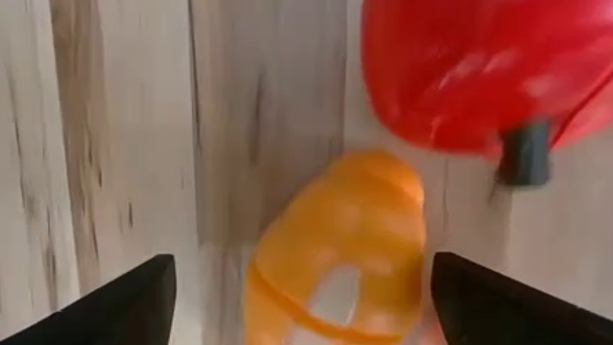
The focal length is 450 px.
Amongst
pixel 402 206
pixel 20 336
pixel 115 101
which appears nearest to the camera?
pixel 20 336

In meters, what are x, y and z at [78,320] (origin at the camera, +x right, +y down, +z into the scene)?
(-0.036, 0.023, 0.067)

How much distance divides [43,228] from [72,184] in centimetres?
2.0

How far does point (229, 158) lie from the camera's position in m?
0.13

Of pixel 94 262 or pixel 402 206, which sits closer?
pixel 402 206

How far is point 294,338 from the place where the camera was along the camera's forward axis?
100 mm

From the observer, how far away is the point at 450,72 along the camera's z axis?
7.5 centimetres

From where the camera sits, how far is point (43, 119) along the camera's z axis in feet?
0.45

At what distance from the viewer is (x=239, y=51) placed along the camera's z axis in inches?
4.89

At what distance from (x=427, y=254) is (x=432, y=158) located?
27mm

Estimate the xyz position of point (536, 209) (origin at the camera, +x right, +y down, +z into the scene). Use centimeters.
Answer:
(5.9, 1.0, 12.1)

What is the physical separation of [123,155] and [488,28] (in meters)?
0.11

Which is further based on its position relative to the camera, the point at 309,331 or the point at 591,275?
the point at 591,275

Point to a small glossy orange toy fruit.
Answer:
(337, 278)

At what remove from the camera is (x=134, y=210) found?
0.14 m

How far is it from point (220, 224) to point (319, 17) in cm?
6.5

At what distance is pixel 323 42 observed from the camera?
121 millimetres

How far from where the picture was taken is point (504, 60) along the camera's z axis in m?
0.07
